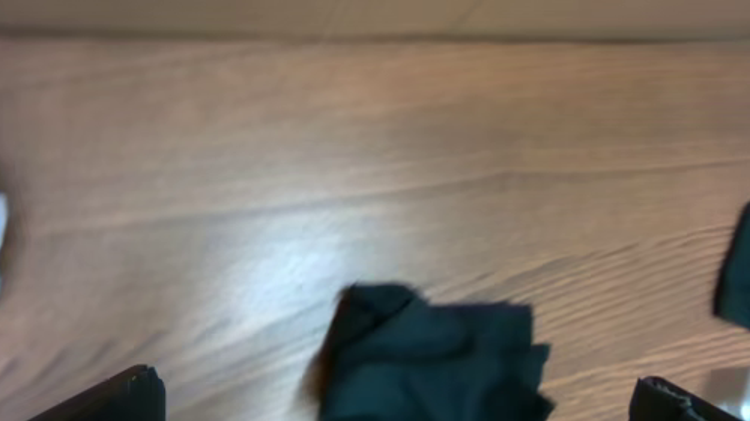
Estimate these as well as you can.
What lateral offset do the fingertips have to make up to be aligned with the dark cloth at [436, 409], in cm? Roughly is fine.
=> right: 3 centimeters
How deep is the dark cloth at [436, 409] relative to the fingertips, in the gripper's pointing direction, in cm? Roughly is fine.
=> 24 centimeters
